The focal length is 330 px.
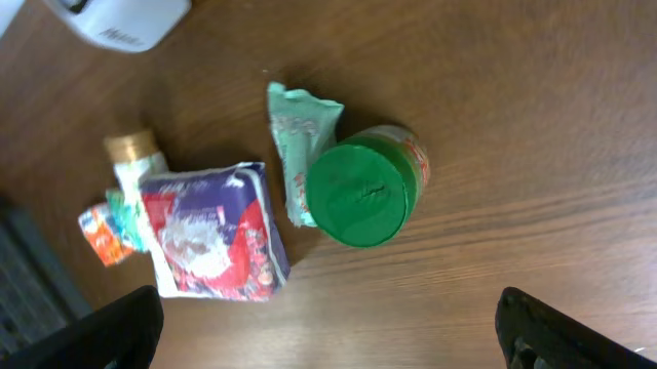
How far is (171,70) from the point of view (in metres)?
0.339

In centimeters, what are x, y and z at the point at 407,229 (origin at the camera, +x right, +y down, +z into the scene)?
(6.9, 3.9, 28.2)

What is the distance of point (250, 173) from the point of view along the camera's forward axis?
291 mm

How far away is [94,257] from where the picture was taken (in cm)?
51.0

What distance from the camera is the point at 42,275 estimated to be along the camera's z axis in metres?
0.534

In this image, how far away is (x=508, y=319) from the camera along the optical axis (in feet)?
0.290

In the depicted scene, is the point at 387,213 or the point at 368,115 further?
the point at 368,115

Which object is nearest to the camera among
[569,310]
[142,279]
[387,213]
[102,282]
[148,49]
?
[387,213]

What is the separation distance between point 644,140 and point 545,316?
20.0 cm

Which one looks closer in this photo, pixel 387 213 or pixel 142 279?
pixel 387 213

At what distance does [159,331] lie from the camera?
97mm

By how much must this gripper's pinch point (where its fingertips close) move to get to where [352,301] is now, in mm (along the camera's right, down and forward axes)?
(27, 82, 233)

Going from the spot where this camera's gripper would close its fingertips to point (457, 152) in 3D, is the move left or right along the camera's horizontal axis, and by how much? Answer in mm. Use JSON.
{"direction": "right", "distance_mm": 98}

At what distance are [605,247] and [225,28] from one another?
0.345m

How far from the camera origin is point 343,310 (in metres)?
0.335

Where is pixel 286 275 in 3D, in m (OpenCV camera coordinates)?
(-0.038, 0.092, 0.332)

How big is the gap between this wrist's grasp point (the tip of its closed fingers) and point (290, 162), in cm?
16.9

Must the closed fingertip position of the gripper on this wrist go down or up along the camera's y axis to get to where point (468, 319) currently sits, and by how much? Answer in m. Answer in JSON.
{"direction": "down", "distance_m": 0.081}

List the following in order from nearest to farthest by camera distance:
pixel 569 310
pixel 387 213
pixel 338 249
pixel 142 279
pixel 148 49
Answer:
pixel 387 213
pixel 569 310
pixel 338 249
pixel 148 49
pixel 142 279

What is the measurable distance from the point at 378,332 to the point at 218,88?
285 millimetres

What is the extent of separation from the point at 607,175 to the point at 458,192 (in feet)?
0.300

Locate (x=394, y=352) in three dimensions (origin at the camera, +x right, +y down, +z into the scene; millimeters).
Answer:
(68, 165, 324)

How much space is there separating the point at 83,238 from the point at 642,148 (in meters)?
0.651

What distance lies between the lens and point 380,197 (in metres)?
0.192

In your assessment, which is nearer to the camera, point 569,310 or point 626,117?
point 626,117

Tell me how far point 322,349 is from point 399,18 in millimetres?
330

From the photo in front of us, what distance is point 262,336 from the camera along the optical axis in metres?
0.399
